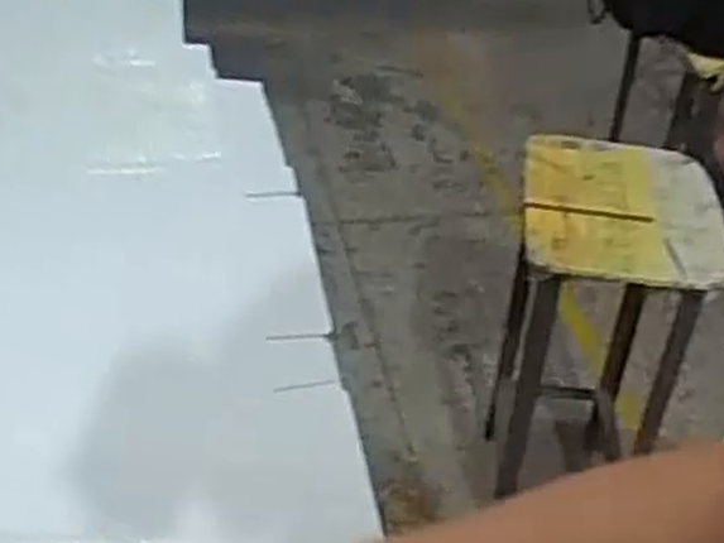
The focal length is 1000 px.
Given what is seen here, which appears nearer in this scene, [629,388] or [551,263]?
[551,263]

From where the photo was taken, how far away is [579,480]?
418 mm

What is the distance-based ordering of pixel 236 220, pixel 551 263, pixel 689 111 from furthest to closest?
pixel 689 111 → pixel 551 263 → pixel 236 220

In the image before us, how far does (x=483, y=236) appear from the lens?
2038 millimetres

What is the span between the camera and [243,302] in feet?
2.834

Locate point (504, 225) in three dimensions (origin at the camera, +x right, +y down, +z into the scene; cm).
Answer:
(29.9, -9.7, 208.6)

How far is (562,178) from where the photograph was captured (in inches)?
47.67

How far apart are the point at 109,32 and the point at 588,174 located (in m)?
0.592

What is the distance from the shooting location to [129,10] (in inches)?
45.24

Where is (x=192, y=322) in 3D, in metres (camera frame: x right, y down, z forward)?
(-0.147, 0.044, 0.877)

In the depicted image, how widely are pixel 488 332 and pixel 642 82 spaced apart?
1069 millimetres

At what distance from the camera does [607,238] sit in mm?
1109

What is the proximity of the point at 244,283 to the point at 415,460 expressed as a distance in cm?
75.8

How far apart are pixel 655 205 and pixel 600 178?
0.078 metres

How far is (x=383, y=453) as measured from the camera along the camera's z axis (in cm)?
153.3

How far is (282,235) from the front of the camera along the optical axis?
82.6 cm

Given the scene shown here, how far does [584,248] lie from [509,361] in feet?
1.425

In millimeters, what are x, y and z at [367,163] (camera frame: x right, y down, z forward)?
(11, -230, 2133)

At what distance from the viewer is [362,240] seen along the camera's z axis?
76.35 inches

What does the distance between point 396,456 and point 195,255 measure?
30.24 inches

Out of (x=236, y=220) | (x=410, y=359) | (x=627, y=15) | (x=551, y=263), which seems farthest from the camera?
(x=410, y=359)

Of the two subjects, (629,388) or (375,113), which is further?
(375,113)

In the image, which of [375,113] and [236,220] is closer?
[236,220]
